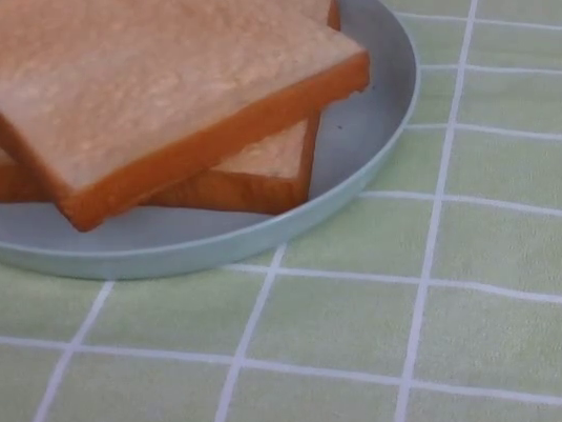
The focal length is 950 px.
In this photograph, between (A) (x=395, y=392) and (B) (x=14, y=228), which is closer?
(A) (x=395, y=392)

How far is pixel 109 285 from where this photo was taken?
0.301 meters

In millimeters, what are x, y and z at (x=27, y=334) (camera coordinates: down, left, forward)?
(36, 72, 290)

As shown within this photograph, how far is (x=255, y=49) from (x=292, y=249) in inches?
2.90

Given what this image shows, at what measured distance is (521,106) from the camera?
35.0 centimetres

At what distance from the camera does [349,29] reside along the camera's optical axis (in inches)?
14.96

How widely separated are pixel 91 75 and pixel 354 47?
0.087 metres

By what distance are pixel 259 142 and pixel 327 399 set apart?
94 mm

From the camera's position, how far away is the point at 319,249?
0.996 ft

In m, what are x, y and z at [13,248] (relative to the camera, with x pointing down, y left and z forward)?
(0.011, 0.079, 0.301)

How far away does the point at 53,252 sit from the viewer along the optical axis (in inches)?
11.65

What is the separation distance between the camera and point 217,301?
0.957ft

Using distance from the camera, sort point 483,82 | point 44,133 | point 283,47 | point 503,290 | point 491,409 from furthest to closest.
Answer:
point 483,82 > point 283,47 > point 44,133 > point 503,290 > point 491,409

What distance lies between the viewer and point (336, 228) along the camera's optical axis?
31.0 centimetres

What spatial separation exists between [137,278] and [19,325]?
35 millimetres

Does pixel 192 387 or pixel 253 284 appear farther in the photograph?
pixel 253 284

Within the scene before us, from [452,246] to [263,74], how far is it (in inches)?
3.37

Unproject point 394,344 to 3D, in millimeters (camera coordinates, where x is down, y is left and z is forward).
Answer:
(38, -32, 272)

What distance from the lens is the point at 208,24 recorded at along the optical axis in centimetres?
34.6

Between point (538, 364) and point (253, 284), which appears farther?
point (253, 284)

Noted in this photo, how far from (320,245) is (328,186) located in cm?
2.5

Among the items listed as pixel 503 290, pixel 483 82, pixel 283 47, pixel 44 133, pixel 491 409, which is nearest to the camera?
pixel 491 409

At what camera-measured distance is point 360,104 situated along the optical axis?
0.350 m
